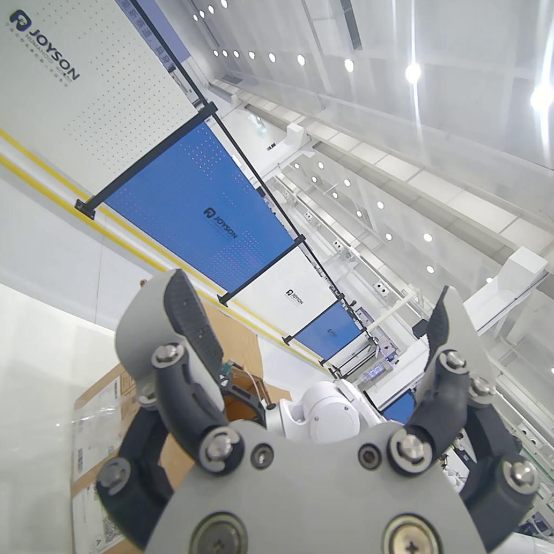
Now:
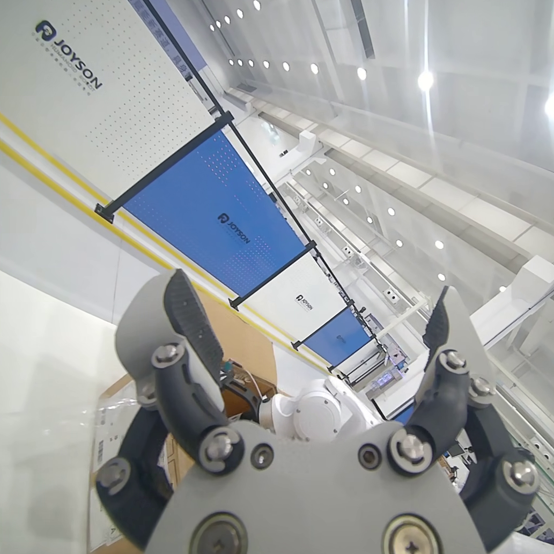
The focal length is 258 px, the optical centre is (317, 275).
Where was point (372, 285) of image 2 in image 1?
[362, 278]
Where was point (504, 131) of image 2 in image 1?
[490, 123]
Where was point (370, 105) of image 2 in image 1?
[358, 97]
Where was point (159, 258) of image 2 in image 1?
[143, 254]
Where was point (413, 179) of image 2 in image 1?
[401, 172]
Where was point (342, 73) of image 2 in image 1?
[329, 65]
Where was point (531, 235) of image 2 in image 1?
[517, 226]
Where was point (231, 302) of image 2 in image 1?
[220, 298]
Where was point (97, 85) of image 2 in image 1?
[75, 76]
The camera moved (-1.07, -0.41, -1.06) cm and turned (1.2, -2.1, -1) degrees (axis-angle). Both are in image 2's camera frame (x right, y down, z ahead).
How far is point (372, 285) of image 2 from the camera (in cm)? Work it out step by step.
In image 1: (362, 278)
Lens distortion: small
Without the rotation = (362, 278) rotated by (-1.2, 2.1, 1) degrees = (372, 284)
Shift in y = 284 - 285 = -1 px, too small to triangulate
Depth by eye ≈ 948.5 cm
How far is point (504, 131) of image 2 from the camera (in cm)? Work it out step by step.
In image 1: (490, 123)
Lens distortion: too large to triangulate
Depth by eye ≈ 678.3 cm
